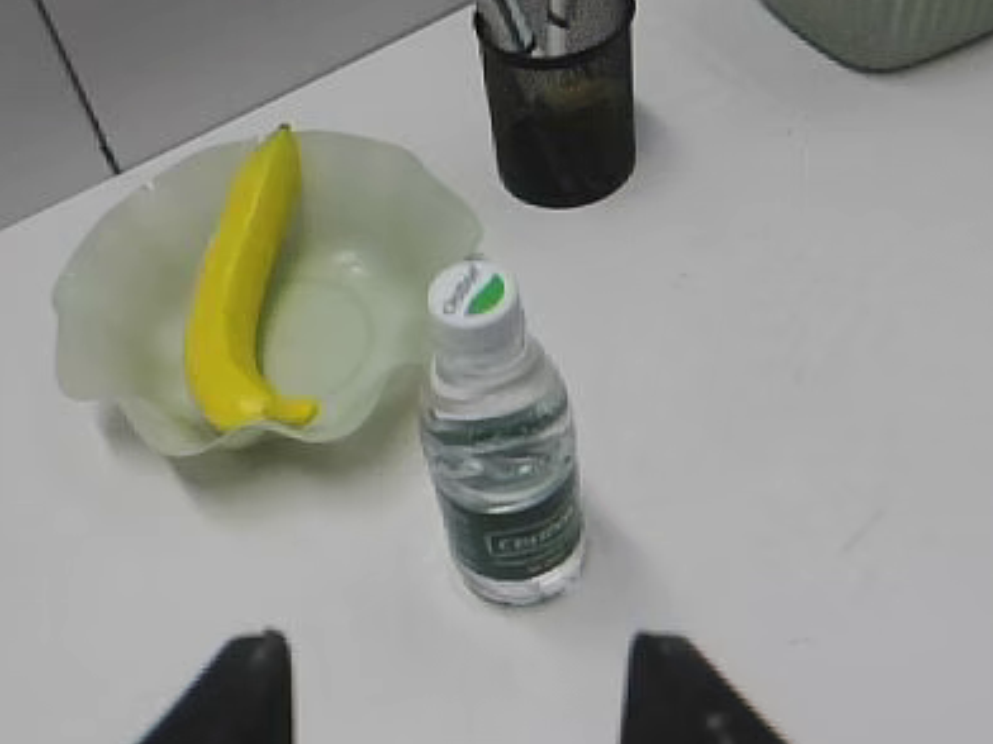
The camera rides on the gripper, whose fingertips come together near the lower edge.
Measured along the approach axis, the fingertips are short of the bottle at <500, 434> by 12 inches.
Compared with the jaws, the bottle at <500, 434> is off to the right.
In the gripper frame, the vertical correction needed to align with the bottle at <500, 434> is 4 inches down.
